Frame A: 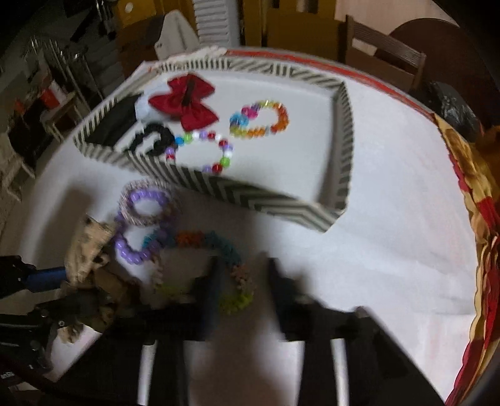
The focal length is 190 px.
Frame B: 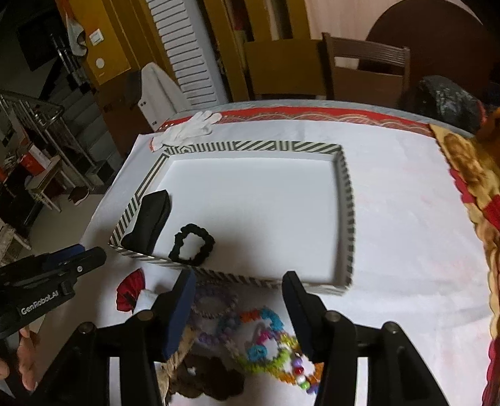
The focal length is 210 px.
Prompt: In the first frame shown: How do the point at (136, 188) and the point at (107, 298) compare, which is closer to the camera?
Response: the point at (107, 298)

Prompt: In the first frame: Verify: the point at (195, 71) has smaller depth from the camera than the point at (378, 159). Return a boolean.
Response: false

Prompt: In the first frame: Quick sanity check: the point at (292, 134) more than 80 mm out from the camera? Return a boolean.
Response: true

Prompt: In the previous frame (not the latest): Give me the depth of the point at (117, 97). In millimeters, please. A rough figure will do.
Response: 217 mm

